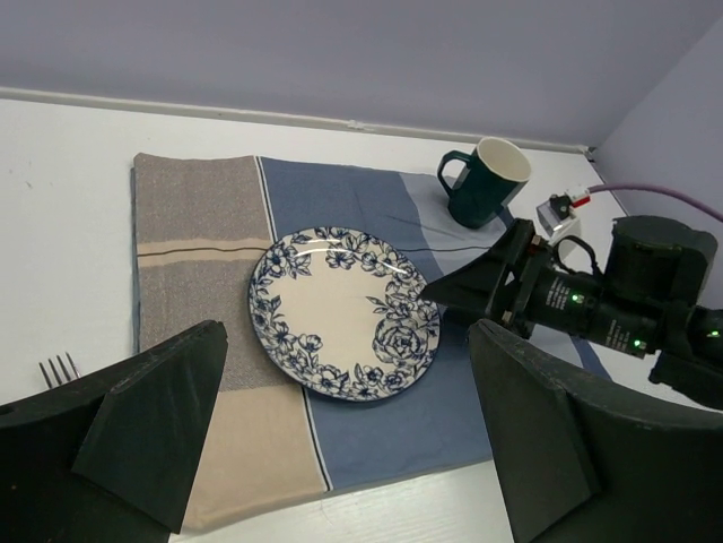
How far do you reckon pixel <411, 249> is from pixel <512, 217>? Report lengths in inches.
8.2 in.
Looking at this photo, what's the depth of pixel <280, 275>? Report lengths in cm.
48.6 cm.
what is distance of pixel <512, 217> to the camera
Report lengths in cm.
68.6 cm.
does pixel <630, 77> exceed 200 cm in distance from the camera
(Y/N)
N.
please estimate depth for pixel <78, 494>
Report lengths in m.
0.074 m.
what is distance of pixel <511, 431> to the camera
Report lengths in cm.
11.1 cm.
